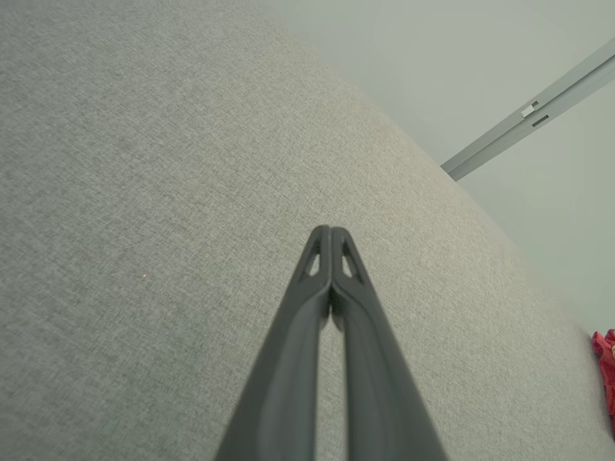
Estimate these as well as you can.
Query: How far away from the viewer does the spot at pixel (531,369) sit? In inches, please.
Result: Estimated at 11.1 in.
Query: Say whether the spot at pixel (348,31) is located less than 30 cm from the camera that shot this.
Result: no
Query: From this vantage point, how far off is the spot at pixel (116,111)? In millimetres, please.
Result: The camera is 168 mm from the spot at pixel (116,111).
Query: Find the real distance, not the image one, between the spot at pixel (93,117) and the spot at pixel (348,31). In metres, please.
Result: It comes to 0.640 m.
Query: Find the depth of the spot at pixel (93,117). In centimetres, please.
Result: Close to 15.9 cm.
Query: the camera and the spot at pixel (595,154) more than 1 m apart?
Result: no
